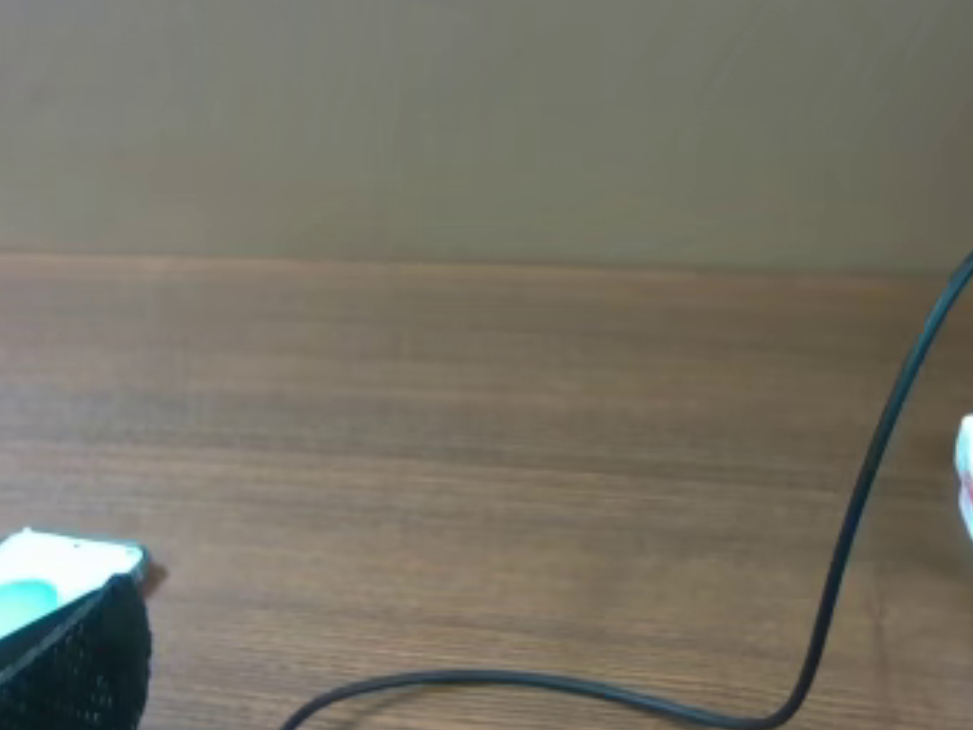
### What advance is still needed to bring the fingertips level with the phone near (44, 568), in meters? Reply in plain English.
In the gripper's forward direction, the gap from the tips to the phone near (44, 568) measures 0.215 meters.

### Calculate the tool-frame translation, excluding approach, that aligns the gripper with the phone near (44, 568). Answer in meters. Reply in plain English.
The in-plane displacement from the gripper axis to the phone near (44, 568) amounts to 0.221 meters left and 0.180 meters down.

